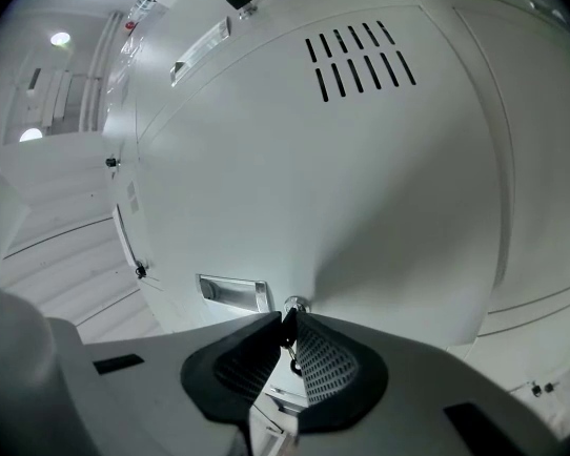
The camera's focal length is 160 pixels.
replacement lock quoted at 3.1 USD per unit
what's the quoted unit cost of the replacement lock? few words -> 3.1 USD per unit
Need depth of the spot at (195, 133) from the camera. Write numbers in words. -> fourteen centimetres
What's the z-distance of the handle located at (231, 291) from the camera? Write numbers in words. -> eighteen centimetres
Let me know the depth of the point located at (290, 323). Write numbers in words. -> ten centimetres
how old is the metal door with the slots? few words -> Can't tell from the photo
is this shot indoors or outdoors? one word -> Indoors
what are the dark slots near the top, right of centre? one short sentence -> They look like vent slots cut into the door panel.
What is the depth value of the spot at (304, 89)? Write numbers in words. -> nine centimetres
